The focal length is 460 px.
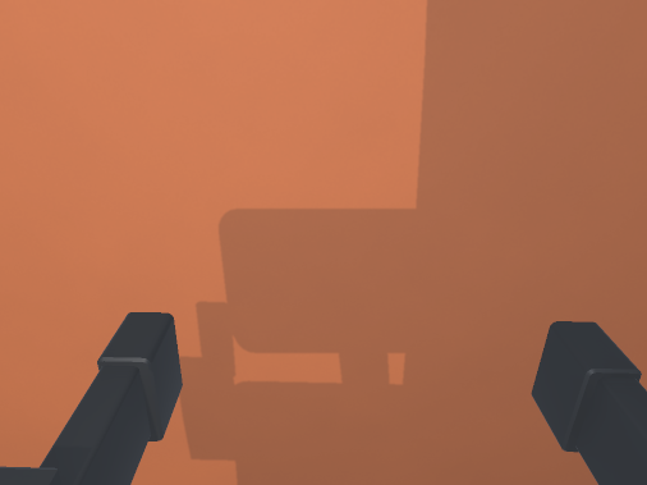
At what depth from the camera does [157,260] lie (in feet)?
0.46

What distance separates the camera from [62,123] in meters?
0.12

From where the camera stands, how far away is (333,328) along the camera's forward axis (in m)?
0.15

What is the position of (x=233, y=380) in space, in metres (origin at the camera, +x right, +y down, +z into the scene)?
(-0.032, 0.048, 0.163)

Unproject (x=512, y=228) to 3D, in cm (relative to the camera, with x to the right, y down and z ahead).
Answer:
(5.5, -0.4, 13.6)

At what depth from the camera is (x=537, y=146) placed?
0.410 feet

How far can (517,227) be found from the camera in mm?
136

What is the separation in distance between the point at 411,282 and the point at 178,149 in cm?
8.0

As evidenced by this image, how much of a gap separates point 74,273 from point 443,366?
0.12 meters

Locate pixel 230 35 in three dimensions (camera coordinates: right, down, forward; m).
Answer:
(-0.023, -0.051, 0.111)

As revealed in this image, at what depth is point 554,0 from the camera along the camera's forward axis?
109 mm

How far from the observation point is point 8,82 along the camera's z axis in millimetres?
115

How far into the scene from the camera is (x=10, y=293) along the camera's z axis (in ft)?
0.47

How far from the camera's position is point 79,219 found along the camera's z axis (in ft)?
0.44
